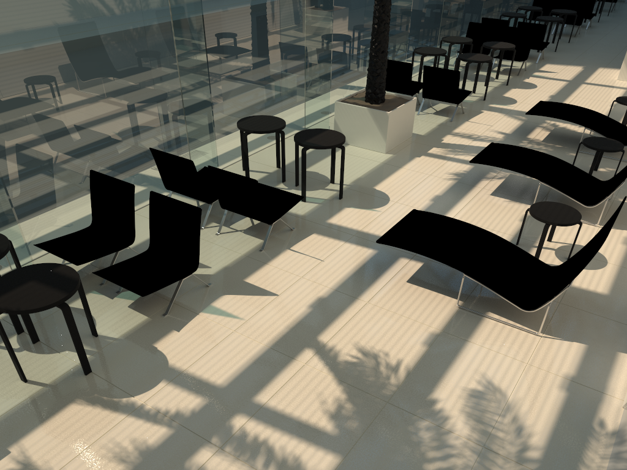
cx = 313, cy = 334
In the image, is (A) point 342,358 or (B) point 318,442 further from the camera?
(A) point 342,358

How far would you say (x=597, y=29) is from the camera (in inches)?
687

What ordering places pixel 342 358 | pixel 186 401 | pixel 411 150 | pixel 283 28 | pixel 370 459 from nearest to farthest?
pixel 370 459 → pixel 186 401 → pixel 342 358 → pixel 283 28 → pixel 411 150

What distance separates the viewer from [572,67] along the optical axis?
526 inches

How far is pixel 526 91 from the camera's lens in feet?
38.1

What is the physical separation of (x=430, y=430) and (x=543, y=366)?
1.36 m

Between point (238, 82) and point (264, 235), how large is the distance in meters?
2.75

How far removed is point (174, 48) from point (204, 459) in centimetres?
524

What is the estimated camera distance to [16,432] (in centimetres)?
410

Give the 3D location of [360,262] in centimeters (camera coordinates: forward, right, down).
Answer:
(609, 53, -82)

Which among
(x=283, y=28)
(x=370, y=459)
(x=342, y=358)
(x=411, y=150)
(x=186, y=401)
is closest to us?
(x=370, y=459)

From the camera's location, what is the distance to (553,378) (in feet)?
15.3

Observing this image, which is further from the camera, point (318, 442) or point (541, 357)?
point (541, 357)

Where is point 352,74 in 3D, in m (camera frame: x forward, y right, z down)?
(10.18, 0.74, -4.96)

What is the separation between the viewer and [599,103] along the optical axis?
11030mm

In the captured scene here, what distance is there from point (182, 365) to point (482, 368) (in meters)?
2.66

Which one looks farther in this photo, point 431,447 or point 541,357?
point 541,357

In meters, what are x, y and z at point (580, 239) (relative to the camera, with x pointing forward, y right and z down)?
(6.57, 3.29, -1.17)

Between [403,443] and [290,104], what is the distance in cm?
682

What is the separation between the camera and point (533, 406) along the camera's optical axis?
4386mm

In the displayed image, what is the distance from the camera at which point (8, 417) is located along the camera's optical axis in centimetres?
422

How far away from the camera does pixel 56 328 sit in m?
5.08

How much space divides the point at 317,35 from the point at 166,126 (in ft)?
10.7
